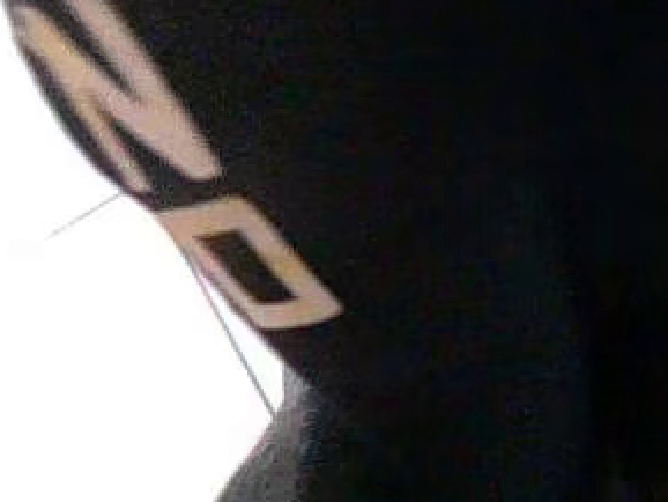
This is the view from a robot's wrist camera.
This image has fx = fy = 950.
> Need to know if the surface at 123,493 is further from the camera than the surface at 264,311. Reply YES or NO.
YES
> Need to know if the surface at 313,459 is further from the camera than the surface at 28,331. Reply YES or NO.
NO
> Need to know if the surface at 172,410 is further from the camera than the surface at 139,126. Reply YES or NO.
YES
